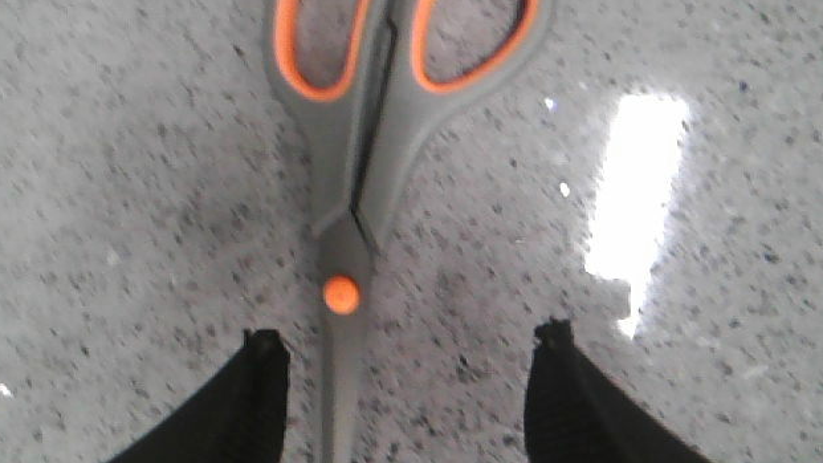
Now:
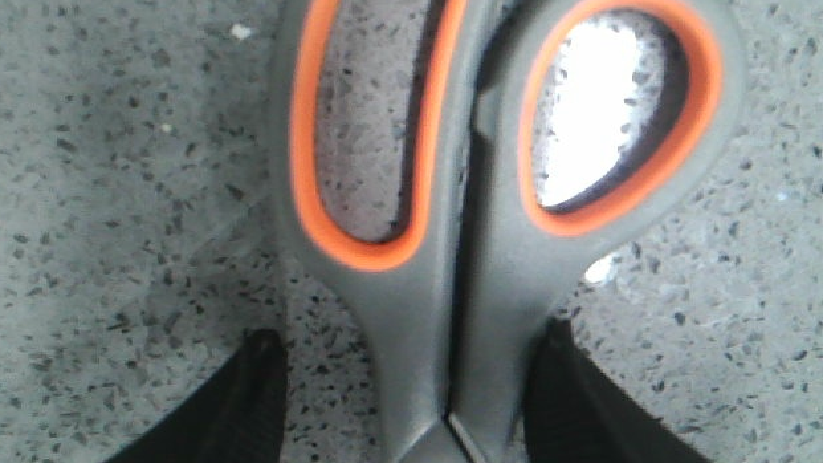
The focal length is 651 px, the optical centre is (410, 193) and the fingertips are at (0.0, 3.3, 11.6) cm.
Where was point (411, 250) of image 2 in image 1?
[340, 90]
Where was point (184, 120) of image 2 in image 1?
[213, 2]
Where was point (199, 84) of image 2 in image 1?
out of view
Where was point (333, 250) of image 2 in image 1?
[294, 84]
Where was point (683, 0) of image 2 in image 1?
out of view
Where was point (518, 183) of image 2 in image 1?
[410, 53]
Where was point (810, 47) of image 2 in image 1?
out of view
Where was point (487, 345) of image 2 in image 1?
[382, 159]
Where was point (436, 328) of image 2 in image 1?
[352, 146]
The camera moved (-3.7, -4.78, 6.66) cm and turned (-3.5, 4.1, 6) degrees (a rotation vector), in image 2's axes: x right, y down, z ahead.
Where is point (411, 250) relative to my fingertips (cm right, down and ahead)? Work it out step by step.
In image 1: (340, 90)
Lens distortion: small
With the camera's turn undone = (340, 90) rotated by (3.5, -4.1, -6) degrees = (279, 58)
Shift in y = 58 - 250 = -192 px
Pixels from centre = 58 - 193 = -135 px
Depth = (focal length * move down - pixels from centre * move ahead) / shift = (651 * (-4.78) - (-135) * 6.66) / (-192) = (-3111.78 - (-899.1)) / (-192) = -2212.68 / (-192) = 11.5 cm
Right of the camera = (x - centre x) * depth / focal length = (411 - 410) * 11.5 / 651 = 0.0 cm
Down from the camera = (y - centre y) * depth / focal length = (250 - 193) * 11.5 / 651 = 1.0 cm
From the fingertips = (right, down, depth) - fingertips = (0.0, 1.0, 11.5) - (0.0, 3.3, 11.6) = (0.0, -2.3, -0.1) cm
Would closing now pinch that exact spot? no
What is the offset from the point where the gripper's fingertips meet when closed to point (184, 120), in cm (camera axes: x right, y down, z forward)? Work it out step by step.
In image 1: (213, 2)
Lens distortion: small
With the camera's turn undone = (213, 2) rotated by (3.5, -4.1, -6) degrees = (134, -22)
Shift in y = -22 - 120 = -142 px
Pixels from centre = -22 - 193 = -215 px
Depth = (focal length * move down - pixels from centre * move ahead) / shift = (651 * (-4.78) - (-215) * 6.66) / (-142) = (-3111.78 - (-1431.9)) / (-142) = -1679.88 / (-142) = 11.8 cm
Right of the camera = (x - centre x) * depth / focal length = (184 - 410) * 11.8 / 651 = -4.1 cm
Down from the camera = (y - centre y) * depth / focal length = (120 - 193) * 11.8 / 651 = -1.3 cm
From the fingertips = (right, down, depth) - fingertips = (-4.1, -1.3, 11.8) - (0.0, 3.3, 11.6) = (-4.1, -4.6, 0.2) cm
Would closing now pinch that exact spot? no
